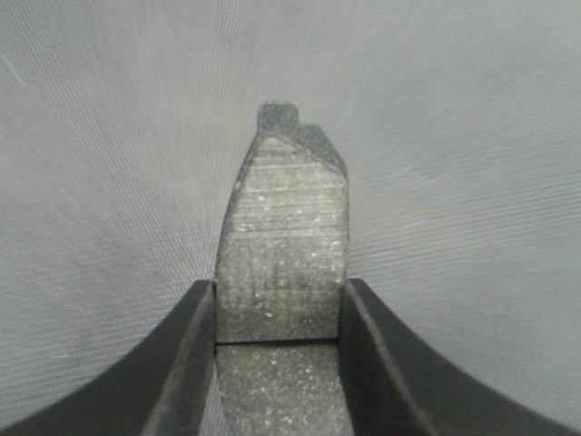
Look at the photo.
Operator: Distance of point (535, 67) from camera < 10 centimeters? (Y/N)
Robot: N
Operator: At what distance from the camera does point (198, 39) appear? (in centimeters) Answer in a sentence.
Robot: The camera is separated from point (198, 39) by 19.5 centimeters.
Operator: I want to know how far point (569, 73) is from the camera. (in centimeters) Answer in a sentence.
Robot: From the look of it, point (569, 73) is 23.2 centimeters from the camera.
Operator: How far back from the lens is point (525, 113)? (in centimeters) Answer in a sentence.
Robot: From the viewpoint of this photo, point (525, 113) is 22.3 centimeters away.
